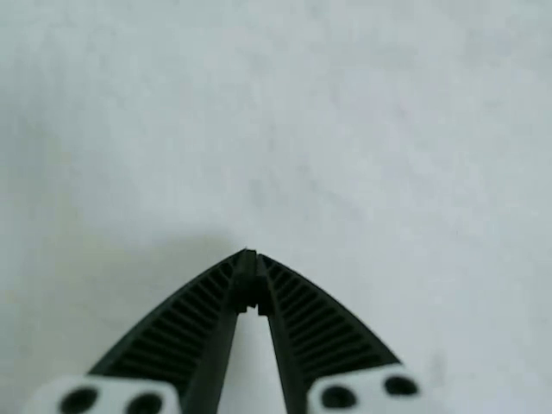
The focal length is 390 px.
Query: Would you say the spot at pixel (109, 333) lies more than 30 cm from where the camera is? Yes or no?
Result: no
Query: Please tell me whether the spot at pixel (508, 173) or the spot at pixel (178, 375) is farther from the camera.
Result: Between the spot at pixel (508, 173) and the spot at pixel (178, 375), the greater distance from the camera belongs to the spot at pixel (508, 173).
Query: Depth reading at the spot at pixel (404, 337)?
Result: Relative to the camera, the spot at pixel (404, 337) sits at a depth of 13.6 cm.
